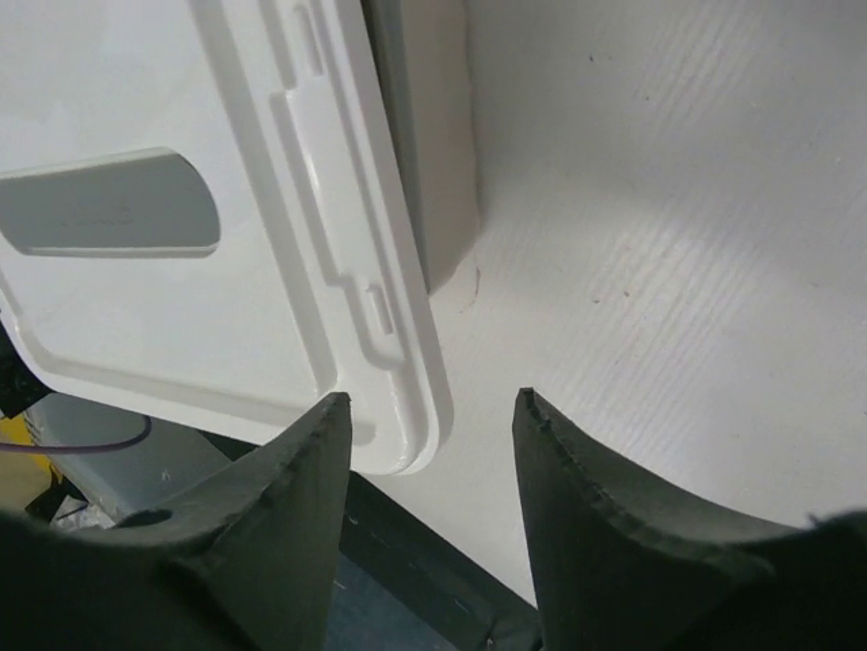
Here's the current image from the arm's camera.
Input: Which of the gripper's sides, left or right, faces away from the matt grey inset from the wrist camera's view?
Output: right
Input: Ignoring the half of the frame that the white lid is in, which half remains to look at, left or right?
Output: right
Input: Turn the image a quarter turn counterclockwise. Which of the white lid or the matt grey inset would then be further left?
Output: the matt grey inset
